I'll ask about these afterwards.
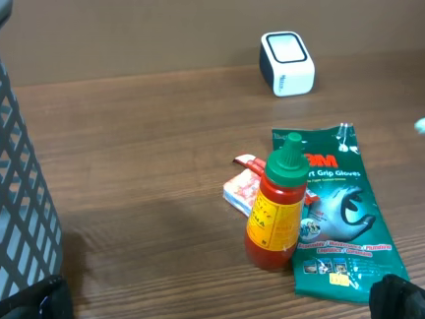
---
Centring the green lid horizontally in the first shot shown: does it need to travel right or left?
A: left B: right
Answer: A
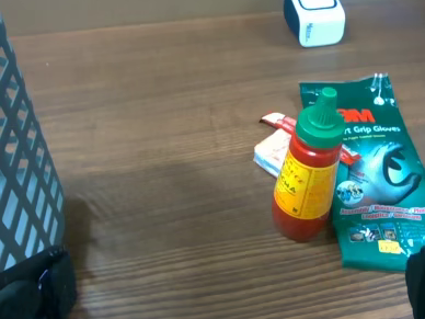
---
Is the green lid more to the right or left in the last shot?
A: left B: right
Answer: B
